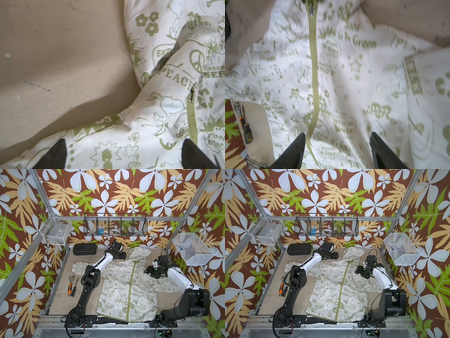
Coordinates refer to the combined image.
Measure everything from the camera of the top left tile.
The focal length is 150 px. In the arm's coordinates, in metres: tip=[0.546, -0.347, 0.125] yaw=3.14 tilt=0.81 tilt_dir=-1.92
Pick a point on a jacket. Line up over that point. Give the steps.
Jacket: pixel (167, 116)
Going straight down, the gripper lands at: (100, 131)
Error right in the picture: about 0.069 m
Error up in the picture: about 0.015 m
Picture right, in the arm's axes = (cos(yaw), sin(yaw)) = (cos(3.14), sin(3.14)) = (-1.000, 0.002)
Picture up, in the arm's axes = (-sin(yaw), cos(yaw)) = (-0.002, -1.000)
Move = error right * picture right + error up * picture up = 0.069 * (-1.000, 0.002) + 0.015 * (-0.002, -1.000) = (-0.069, -0.015) m
New position = tip + move = (0.546, -0.347) + (-0.069, -0.015) = (0.477, -0.362) m
Length of the move = sqrt((-0.069)^2 + (-0.015)^2) = 0.071 m
Lined up to begin with (within 0.02 m)? 0.071 >= 0.02, so no
